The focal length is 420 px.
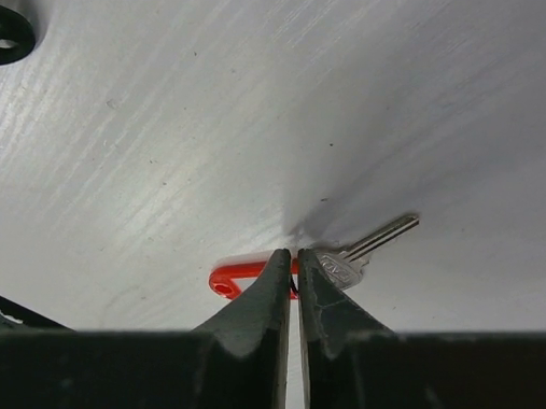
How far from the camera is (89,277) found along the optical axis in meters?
0.19

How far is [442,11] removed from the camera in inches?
3.57

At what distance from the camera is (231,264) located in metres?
0.17

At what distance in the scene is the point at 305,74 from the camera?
107 mm

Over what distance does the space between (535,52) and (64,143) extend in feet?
0.44

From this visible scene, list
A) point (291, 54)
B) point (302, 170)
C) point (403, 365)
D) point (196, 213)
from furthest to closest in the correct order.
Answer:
point (196, 213), point (302, 170), point (291, 54), point (403, 365)

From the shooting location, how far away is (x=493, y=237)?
0.13 meters

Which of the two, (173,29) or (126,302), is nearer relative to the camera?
(173,29)

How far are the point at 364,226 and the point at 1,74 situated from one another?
0.385 feet

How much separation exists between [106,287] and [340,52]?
0.497ft

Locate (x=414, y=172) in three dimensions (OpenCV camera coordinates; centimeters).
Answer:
(4.2, -0.9, 12.2)

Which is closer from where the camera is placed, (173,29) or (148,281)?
(173,29)

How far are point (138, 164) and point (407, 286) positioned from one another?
107 mm

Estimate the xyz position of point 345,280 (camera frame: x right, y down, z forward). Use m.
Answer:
(0.028, 0.029, 0.158)

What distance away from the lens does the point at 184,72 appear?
0.11 m

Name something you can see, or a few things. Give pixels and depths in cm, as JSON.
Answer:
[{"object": "red-tagged key", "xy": [369, 245], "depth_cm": 14.6}]

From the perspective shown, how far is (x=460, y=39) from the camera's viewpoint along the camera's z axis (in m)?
0.09

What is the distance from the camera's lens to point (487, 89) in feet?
0.33
